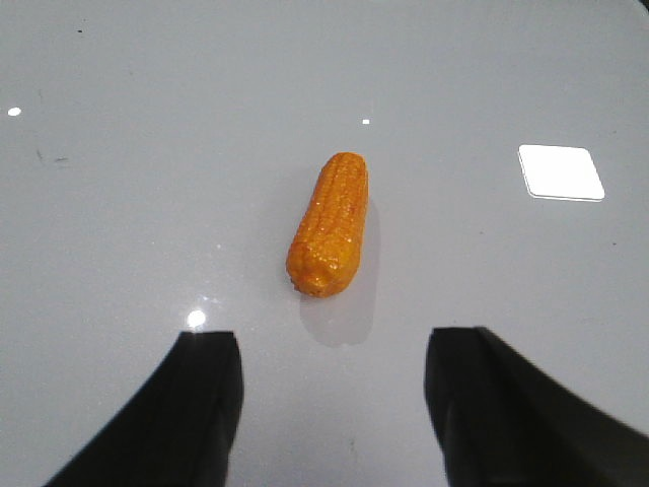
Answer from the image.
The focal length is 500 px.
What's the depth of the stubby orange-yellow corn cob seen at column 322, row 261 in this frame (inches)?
12.2 in
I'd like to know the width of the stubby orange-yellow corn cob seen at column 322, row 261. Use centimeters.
4.1 cm
